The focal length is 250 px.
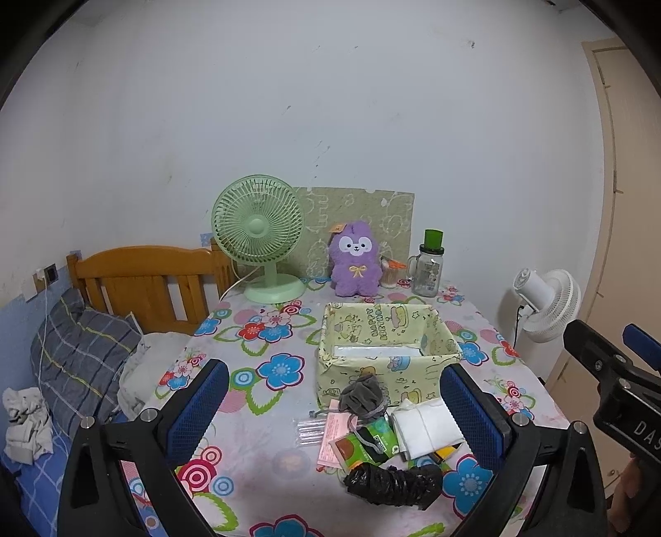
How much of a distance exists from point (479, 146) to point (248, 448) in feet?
3.171

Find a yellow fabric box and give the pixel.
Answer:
[386,351]

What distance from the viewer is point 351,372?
11.94 inches

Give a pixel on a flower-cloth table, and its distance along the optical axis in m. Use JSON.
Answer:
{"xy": [265, 475], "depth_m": 0.233}

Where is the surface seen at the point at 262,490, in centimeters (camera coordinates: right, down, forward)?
(-8.1, 23.0, 21.4)

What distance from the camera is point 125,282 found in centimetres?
75.9

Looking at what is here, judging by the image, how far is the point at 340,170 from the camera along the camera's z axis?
26.87 inches

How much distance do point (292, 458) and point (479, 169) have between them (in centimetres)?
90.1

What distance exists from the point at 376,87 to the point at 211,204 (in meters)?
0.621

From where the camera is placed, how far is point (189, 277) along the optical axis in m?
0.767

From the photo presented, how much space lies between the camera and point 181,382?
1.182 feet

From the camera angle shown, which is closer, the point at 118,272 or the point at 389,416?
the point at 389,416

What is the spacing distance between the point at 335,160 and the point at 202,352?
604mm

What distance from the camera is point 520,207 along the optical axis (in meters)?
0.713

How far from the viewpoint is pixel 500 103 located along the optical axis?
55.7cm

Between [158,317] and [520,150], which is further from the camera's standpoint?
[158,317]

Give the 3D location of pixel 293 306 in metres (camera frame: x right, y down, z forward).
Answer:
(-0.099, 0.045, 0.625)

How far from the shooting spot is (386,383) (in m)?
0.312

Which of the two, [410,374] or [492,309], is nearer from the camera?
[410,374]
